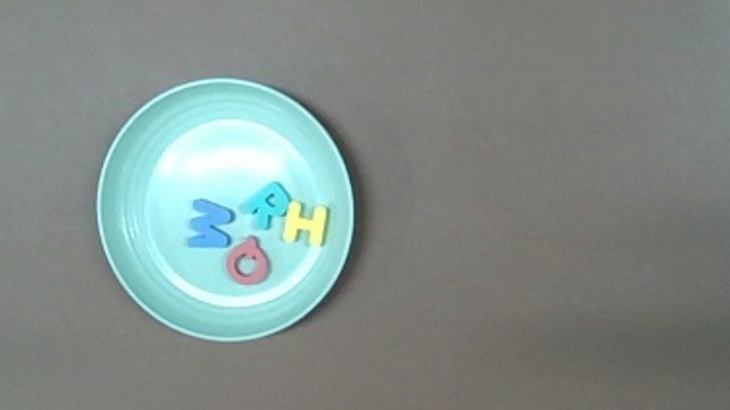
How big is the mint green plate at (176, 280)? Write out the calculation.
Physical span ≈ 20.0 cm
Edge pixels: (225, 79), (225, 340)
Span in the image = 340 - 79 = 261 px
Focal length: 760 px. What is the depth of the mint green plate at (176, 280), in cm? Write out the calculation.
Distance from the camera = focal length × physical span / span in the image = 760 × 20.0 / 261 = 58.2 cm
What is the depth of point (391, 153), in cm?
58.3
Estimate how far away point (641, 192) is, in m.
0.569
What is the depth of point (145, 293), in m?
0.597
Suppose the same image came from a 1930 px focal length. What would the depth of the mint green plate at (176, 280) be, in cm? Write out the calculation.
Distance from the camera = focal length × physical span / span in the image = 1930 × 20.0 / 261 = 147.9 cm
